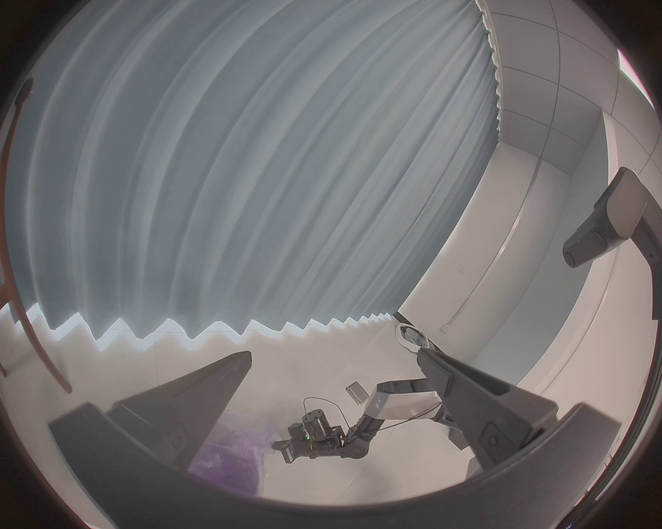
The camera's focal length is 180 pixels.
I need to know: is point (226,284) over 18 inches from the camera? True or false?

true

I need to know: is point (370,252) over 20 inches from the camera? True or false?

true

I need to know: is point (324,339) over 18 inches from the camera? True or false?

true

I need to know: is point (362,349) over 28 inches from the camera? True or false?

true

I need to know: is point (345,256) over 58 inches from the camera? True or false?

false

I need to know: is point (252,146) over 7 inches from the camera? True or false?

true

